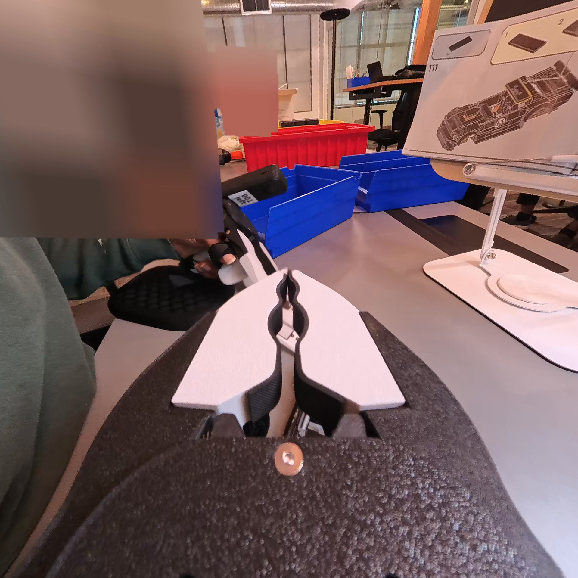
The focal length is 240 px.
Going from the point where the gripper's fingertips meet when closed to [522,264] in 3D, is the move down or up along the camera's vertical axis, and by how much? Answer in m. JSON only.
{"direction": "up", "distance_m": 0.031}

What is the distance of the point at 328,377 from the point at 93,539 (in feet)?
0.181

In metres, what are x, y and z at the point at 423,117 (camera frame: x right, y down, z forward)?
(0.177, -0.226, 0.319)

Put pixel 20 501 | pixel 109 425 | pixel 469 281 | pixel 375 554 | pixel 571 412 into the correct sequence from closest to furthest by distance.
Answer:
pixel 375 554 < pixel 109 425 < pixel 20 501 < pixel 571 412 < pixel 469 281

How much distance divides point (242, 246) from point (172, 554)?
27.4 cm

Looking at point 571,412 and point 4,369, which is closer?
point 4,369

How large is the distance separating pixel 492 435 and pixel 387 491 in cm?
23.7

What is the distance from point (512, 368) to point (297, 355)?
0.964 feet

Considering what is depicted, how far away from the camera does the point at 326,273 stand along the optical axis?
416mm

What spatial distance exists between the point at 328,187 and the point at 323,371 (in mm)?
464

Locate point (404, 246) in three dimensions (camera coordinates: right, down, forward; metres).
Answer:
(0.223, -0.082, 0.468)

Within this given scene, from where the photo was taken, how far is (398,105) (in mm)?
3079

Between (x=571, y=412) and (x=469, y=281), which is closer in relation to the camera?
(x=571, y=412)

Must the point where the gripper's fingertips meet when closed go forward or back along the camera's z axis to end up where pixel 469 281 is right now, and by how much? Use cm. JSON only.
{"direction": "forward", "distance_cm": 21.9}

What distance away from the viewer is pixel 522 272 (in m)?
0.369

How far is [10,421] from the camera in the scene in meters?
0.174

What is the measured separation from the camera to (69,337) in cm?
24.3

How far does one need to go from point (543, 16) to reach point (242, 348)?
39.4 centimetres

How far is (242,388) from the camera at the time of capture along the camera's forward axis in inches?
2.65

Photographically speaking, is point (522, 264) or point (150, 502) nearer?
point (150, 502)

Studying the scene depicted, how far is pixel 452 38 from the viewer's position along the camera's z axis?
274 millimetres

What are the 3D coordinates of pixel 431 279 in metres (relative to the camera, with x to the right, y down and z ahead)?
(0.225, -0.015, 0.382)

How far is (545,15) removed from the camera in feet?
0.728

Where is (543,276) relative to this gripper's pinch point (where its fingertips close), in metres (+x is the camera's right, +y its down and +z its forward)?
(0.376, -0.010, 0.214)

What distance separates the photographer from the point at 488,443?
7.87 inches

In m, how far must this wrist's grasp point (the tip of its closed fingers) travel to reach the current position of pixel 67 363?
0.245

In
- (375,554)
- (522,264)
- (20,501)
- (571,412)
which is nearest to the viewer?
(375,554)
